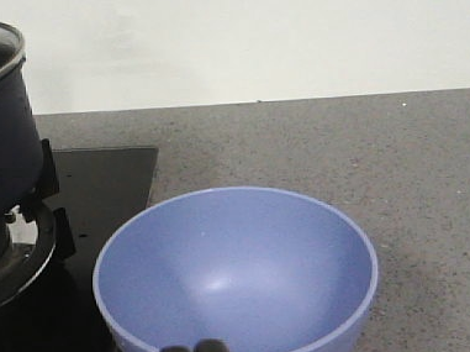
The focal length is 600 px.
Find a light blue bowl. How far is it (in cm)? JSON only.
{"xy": [265, 271], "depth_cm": 40.0}
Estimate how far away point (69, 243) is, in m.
0.47
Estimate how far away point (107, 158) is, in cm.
58.2
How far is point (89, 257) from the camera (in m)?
0.46
